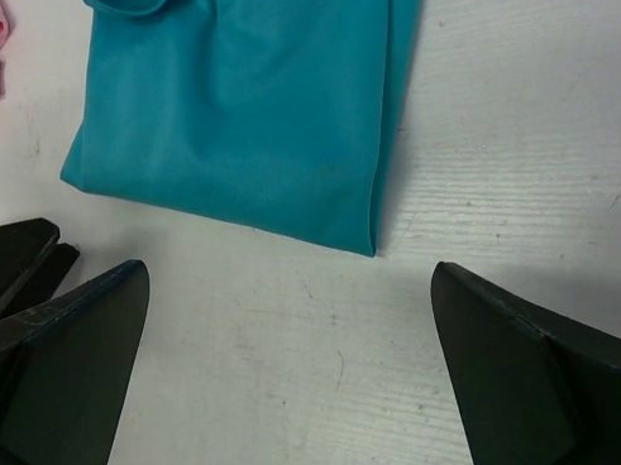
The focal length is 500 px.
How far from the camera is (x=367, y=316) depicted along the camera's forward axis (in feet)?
0.785

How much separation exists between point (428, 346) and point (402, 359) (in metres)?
0.013

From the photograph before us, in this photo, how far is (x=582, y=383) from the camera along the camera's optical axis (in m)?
0.073

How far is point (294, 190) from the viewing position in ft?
0.754

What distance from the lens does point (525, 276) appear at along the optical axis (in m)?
0.207

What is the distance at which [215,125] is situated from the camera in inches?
9.52

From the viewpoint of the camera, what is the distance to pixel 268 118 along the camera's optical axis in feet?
0.774

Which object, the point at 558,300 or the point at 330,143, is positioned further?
the point at 330,143

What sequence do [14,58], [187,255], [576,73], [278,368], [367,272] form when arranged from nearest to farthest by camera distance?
[576,73], [367,272], [278,368], [187,255], [14,58]

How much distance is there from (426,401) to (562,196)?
0.343 feet

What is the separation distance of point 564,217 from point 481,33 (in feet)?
0.282

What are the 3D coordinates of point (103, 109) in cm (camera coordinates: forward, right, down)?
(27.5, -11.8, -7.0)

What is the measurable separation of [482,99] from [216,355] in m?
0.191

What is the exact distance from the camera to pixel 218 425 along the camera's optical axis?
28.0 centimetres

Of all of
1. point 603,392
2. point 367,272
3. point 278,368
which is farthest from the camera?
point 278,368

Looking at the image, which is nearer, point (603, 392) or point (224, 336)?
point (603, 392)

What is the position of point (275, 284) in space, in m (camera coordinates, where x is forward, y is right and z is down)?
(0.263, -0.019, 0.027)

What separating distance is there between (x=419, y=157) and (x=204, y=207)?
0.108 meters

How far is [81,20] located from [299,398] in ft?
0.971

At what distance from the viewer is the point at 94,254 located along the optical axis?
331mm

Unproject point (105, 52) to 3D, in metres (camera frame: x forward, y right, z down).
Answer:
(0.276, -0.118, -0.104)

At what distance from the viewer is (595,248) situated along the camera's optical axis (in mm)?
195

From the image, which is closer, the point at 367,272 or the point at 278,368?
the point at 367,272
